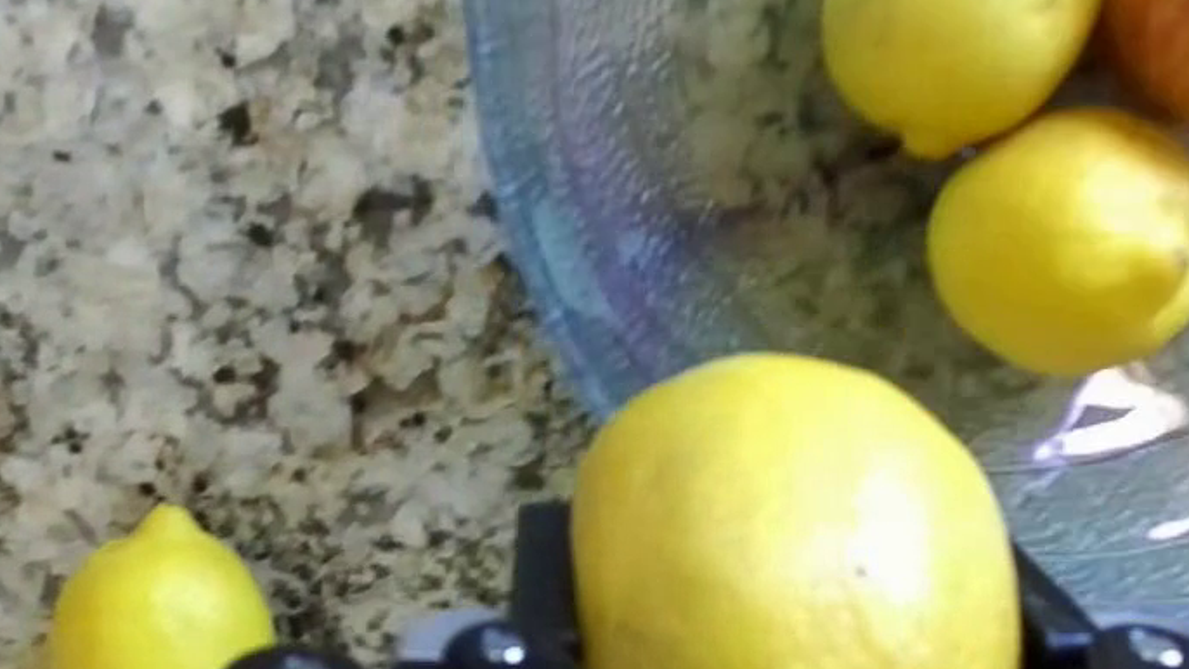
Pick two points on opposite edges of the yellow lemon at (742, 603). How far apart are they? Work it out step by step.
True span ≈ 4.8 cm
Edge pixels: (578, 603), (1020, 603)
Span in the image = 1020 - 578 = 442 px
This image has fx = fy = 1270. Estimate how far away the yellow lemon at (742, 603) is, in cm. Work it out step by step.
Depth = focal length × true span / span in the image = 1270 × 4.8 / 442 = 13.8 cm
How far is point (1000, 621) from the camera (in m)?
0.136
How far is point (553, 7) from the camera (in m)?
0.251
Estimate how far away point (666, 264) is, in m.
0.288
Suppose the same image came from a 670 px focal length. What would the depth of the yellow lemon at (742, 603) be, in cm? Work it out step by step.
Depth = focal length × true span / span in the image = 670 × 4.8 / 442 = 7.3 cm
